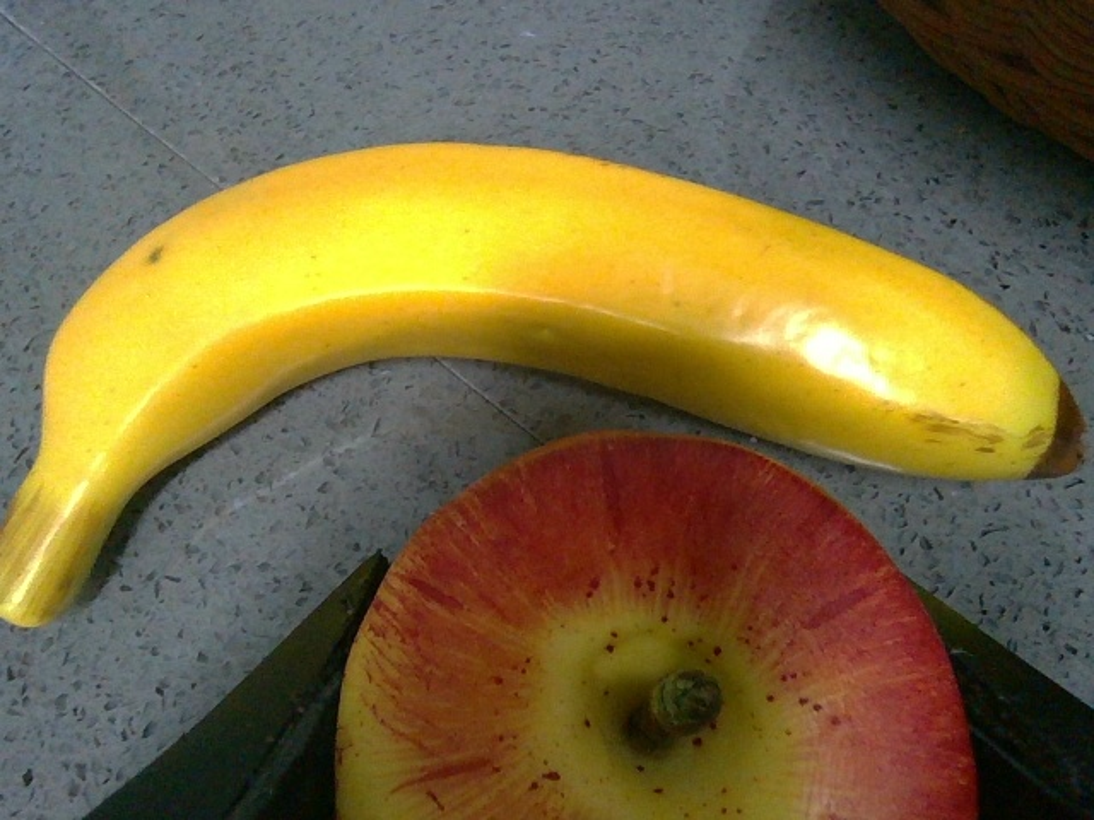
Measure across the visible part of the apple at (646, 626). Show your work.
Actual size ~ 5.6 cm
Endpoints: (361, 626), (934, 626)
Size in pixels = 934 - 361 = 573 px
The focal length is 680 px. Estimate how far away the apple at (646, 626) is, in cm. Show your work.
Depth = focal length * actual size / size in pixels = 680 * 5.6 / 573 = 6.6 cm
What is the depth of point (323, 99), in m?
0.190
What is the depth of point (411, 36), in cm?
19.7
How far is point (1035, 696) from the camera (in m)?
0.067
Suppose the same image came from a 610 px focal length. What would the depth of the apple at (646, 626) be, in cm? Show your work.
Depth = focal length * actual size / size in pixels = 610 * 5.6 / 573 = 6.0 cm
